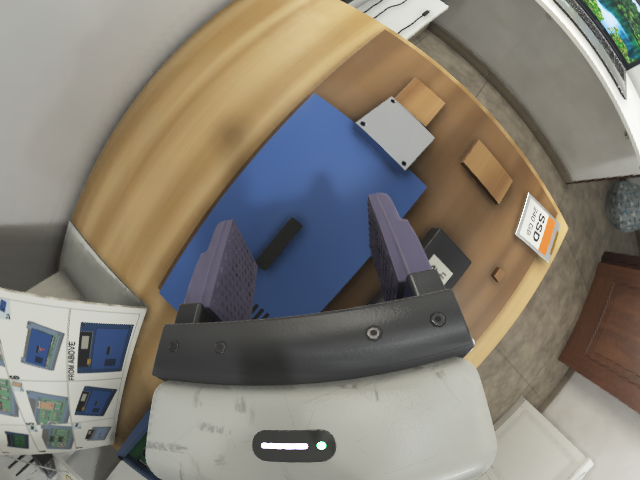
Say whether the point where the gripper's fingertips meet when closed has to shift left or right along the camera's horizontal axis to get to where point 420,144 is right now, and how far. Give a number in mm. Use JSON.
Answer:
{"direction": "right", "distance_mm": 96}

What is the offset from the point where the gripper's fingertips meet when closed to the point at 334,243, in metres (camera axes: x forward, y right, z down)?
(0.073, 0.019, 0.006)

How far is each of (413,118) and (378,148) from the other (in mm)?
54

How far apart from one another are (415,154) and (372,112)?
0.169 feet

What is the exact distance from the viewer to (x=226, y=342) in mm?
64

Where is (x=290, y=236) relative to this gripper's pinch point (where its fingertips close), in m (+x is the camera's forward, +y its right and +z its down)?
(0.068, -0.016, 0.000)

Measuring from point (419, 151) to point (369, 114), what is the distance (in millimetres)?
53

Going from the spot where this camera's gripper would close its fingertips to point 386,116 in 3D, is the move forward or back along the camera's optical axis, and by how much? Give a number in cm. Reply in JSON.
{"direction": "forward", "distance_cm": 6.2}

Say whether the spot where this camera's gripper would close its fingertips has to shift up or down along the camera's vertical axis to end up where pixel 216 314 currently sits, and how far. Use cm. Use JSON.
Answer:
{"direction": "down", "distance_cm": 3.2}

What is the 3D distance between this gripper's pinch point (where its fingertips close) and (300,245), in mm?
74

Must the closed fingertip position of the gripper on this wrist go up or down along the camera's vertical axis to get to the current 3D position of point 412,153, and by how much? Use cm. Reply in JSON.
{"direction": "up", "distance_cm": 7.0}

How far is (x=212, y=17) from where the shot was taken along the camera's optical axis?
20.5cm

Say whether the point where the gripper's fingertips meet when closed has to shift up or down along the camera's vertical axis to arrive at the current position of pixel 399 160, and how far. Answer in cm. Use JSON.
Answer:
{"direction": "up", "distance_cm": 6.2}

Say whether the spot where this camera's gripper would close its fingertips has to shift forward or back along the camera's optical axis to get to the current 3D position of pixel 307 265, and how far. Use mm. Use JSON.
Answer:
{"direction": "forward", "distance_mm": 75}

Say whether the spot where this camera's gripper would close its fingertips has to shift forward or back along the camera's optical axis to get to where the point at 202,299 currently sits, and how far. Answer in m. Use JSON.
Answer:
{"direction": "back", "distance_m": 0.046}

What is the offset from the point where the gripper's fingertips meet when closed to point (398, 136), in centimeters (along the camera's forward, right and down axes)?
(6.0, 7.4, -8.5)

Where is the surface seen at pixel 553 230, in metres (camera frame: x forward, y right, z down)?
(0.211, 0.289, -0.012)

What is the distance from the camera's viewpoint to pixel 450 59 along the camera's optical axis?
94.7 cm

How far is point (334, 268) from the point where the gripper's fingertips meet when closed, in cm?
8.2

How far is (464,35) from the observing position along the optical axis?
2.640 ft
